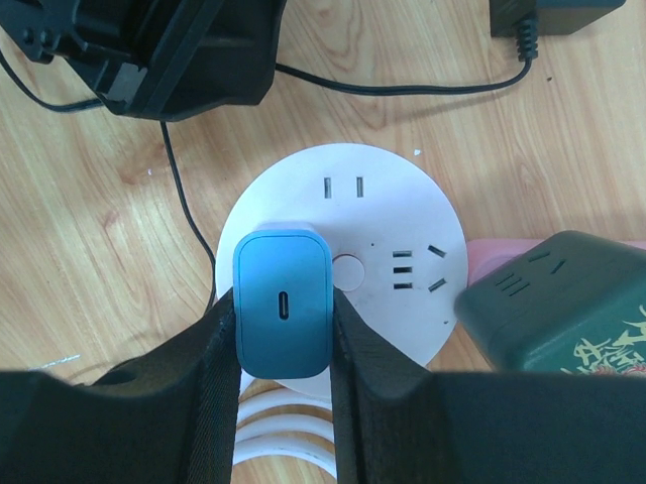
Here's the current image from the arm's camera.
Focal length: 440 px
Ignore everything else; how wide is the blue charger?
The blue charger: about 2.7 centimeters.
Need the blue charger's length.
I make the blue charger about 4.1 centimeters.
